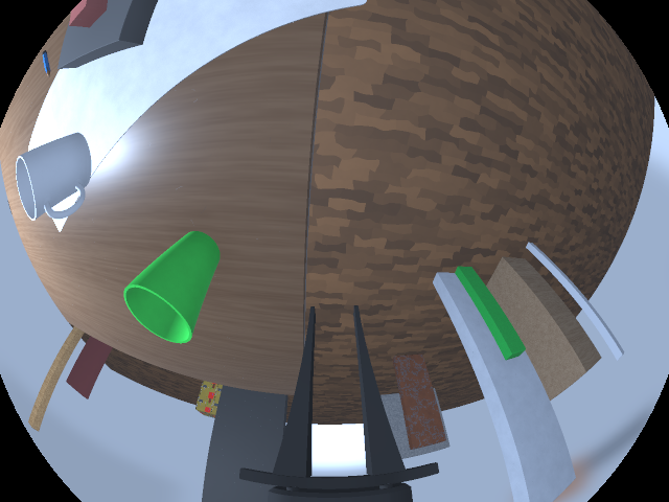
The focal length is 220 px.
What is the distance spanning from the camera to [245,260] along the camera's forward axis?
260 mm

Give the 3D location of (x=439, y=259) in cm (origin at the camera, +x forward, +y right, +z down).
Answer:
(113.3, 58.1, 4.9)

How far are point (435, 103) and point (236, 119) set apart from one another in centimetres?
86.9

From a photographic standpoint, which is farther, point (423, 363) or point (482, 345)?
point (423, 363)

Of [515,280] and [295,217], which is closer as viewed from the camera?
[295,217]

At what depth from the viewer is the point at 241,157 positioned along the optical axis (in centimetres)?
19.2

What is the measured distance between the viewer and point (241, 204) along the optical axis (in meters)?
0.22

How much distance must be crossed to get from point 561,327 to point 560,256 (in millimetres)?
1039

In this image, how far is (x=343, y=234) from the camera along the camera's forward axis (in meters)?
1.03

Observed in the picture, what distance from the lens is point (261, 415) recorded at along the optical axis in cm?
125.6

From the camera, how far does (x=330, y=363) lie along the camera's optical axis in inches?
67.02

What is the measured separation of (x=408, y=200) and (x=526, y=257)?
1092 mm

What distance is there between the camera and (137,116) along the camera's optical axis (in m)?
0.14

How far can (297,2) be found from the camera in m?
0.10

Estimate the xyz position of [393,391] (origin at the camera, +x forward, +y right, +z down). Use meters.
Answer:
(2.215, 0.705, 1.678)

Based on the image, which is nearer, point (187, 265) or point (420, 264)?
point (187, 265)

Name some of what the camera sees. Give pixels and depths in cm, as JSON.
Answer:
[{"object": "cup", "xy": [176, 287], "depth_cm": 15.7}]

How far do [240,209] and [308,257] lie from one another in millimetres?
877
